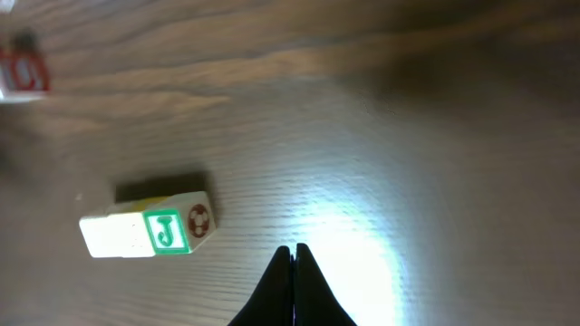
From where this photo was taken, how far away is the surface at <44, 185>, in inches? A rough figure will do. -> About 10in
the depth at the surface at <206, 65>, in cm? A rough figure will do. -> About 18cm
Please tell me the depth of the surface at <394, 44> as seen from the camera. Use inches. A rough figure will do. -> About 6in
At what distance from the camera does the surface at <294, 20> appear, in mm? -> About 152mm
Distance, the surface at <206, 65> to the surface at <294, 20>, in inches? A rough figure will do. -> About 2in
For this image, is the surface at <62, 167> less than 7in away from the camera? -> No
